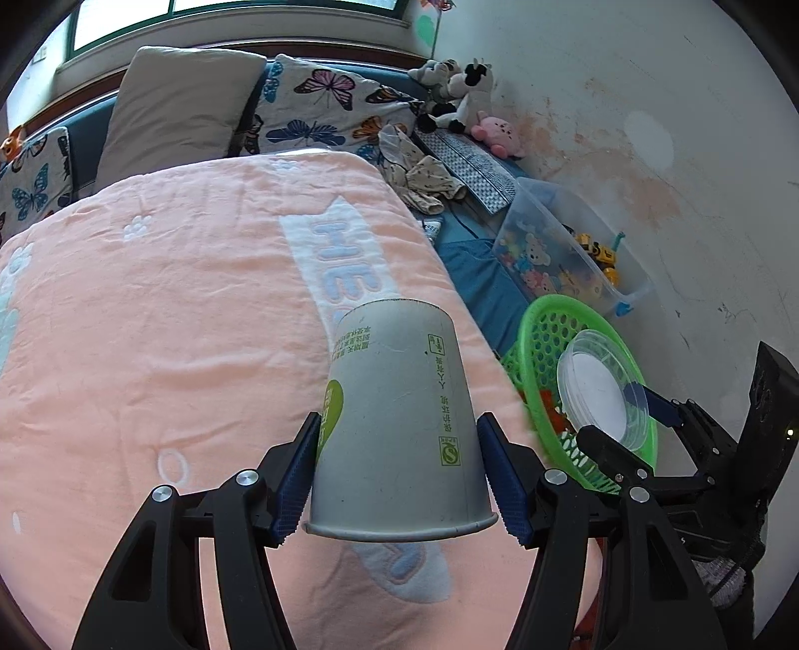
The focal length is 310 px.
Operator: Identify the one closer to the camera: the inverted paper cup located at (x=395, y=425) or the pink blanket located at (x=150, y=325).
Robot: The inverted paper cup is nearer.
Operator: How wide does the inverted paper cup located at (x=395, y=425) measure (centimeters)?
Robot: 5.3 cm
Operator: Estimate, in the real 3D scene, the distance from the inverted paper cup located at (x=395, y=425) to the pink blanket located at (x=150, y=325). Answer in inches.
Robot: Straight line: 9.1 in.
